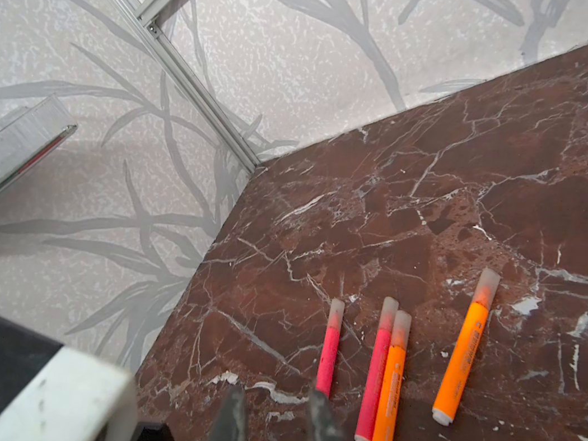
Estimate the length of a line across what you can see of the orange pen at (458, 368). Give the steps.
True span ≈ 13.4 cm
Edge pixels: (439, 423), (493, 271)
Span in the image = sqrt((493 - 439)^2 + (423 - 271)^2) = 161 px
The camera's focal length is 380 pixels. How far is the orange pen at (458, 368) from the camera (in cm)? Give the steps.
Depth = focal length * true span / span in the image = 380 * 13.4 / 161 = 31.6 cm
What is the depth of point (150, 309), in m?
0.72
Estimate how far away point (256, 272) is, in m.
0.60
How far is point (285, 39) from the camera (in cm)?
71.3
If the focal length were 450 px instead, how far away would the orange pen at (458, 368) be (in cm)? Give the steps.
Depth = focal length * true span / span in the image = 450 * 13.4 / 161 = 37.5 cm
